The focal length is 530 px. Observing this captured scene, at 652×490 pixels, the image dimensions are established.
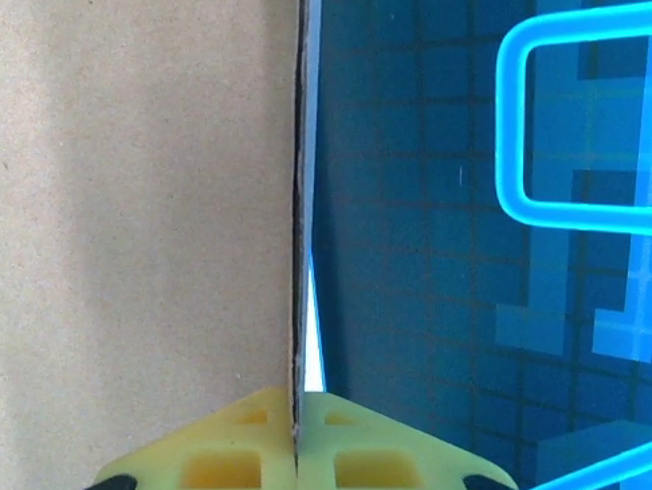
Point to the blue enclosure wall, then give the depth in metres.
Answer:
[502, 161], 0.355 metres

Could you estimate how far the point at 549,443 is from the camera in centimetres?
41.3

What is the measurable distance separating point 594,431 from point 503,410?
0.062 metres

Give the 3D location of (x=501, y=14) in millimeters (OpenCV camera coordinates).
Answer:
(107, -142, 323)

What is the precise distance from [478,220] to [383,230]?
74 millimetres

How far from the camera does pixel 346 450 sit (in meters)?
0.073

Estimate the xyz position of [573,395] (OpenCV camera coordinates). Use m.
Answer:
(0.175, 0.106, 0.390)

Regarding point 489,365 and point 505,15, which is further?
point 489,365

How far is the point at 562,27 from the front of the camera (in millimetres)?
311

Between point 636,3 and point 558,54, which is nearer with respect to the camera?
point 636,3

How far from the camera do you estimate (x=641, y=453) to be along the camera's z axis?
0.380m

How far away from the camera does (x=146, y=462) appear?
69mm

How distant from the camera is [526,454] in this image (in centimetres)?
42.5

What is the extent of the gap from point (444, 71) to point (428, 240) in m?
0.123

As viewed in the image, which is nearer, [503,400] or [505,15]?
[505,15]

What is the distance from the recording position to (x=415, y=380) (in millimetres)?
453

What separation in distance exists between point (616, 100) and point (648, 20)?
44 mm

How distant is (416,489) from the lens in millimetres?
64
